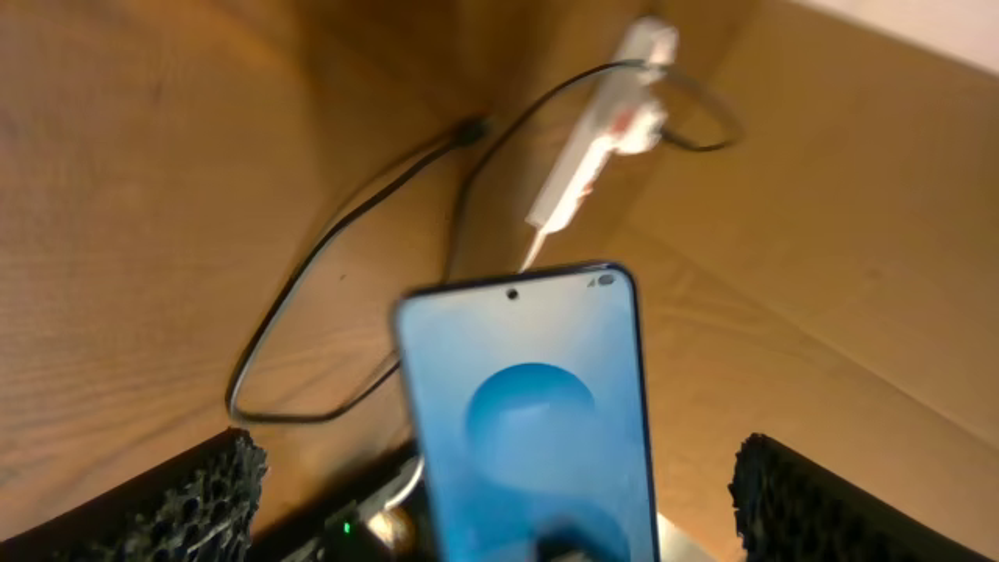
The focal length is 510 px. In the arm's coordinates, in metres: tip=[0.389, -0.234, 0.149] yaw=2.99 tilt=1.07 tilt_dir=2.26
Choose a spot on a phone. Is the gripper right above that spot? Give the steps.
Phone: pixel (522, 342)
Spot straight below the gripper: (41, 101)
Error right in the picture ≈ 0.035 m
Error up in the picture ≈ -0.040 m
Picture right, in the arm's axes = (cos(yaw), sin(yaw)) = (cos(2.99), sin(2.99)) = (-0.989, 0.151)
Picture up, in the arm's axes = (-sin(yaw), cos(yaw)) = (-0.151, -0.989)
Move = error right × picture right + error up × picture up = 0.035 × (-0.989, 0.151) + (-0.040) × (-0.151, -0.989) = (-0.029, 0.045) m
New position = tip + move = (0.389, -0.234) + (-0.029, 0.045) = (0.360, -0.189) m
Distance to move = √((-0.029)² + 0.045²) = 0.054 m
Lined up (within 0.02 m)? 0.054 ≥ 0.02, so no
